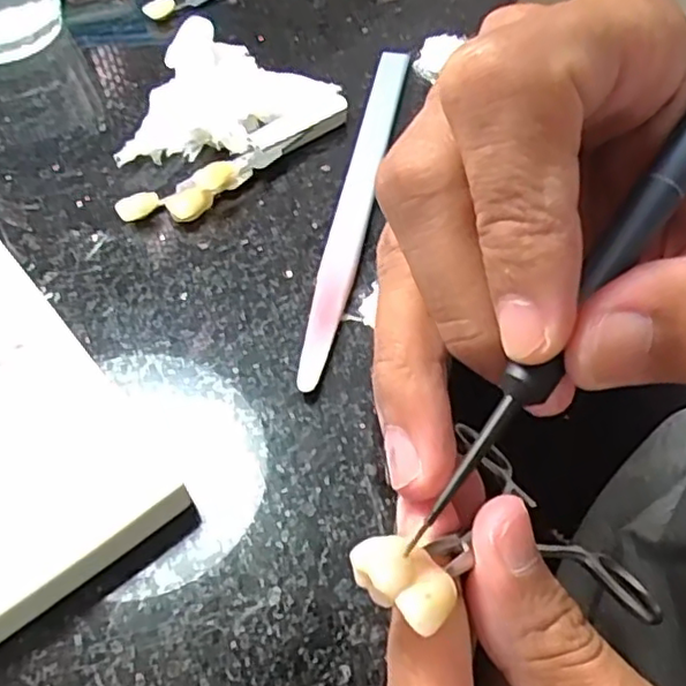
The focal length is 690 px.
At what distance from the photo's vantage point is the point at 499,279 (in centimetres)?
11.1

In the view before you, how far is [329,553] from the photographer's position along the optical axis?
0.14 metres

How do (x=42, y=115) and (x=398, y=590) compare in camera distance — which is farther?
(x=42, y=115)

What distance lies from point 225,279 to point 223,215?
2.4 centimetres

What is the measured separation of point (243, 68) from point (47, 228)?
3.19 inches

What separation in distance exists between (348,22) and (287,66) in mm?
36

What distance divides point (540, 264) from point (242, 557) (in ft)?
0.27

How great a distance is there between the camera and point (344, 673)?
0.13 meters

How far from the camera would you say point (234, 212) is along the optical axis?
19.6 centimetres

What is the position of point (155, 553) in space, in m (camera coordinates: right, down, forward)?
(-0.038, 0.042, 0.140)

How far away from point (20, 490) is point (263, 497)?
0.158ft

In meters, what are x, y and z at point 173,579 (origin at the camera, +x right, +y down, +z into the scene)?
(-0.033, 0.046, 0.137)

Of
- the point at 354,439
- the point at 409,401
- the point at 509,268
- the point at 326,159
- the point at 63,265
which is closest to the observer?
the point at 509,268

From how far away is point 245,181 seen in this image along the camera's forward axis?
20.0cm

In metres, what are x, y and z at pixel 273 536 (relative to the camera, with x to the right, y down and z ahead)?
(-0.014, 0.039, 0.142)

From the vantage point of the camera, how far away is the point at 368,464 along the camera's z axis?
15.1cm

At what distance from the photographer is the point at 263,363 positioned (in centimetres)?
16.7

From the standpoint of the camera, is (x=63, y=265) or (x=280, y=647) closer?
(x=280, y=647)

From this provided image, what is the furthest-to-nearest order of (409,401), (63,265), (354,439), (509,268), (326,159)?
(326,159)
(63,265)
(354,439)
(409,401)
(509,268)

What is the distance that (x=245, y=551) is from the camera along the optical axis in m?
0.14

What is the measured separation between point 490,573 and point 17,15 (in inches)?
9.73

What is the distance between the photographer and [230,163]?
20.1cm

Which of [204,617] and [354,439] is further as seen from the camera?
[354,439]
